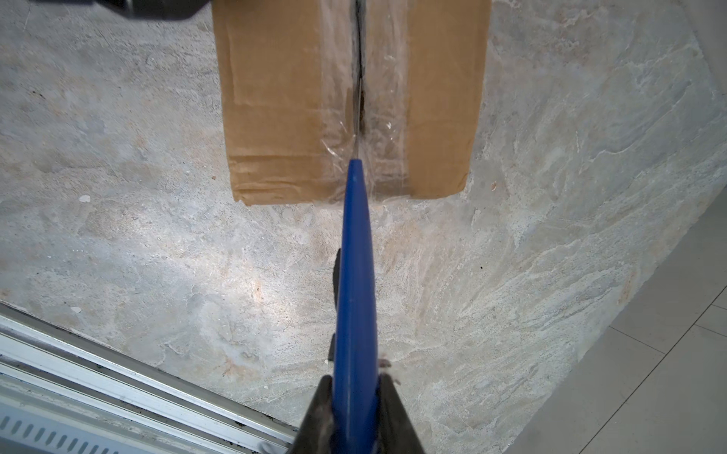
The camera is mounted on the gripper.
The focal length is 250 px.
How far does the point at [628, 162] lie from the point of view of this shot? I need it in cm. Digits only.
35.7
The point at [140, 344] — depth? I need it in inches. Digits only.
11.3
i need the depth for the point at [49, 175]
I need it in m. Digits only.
0.234
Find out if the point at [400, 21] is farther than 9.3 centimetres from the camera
yes
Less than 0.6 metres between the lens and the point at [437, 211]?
yes
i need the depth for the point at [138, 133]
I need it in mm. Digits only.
240
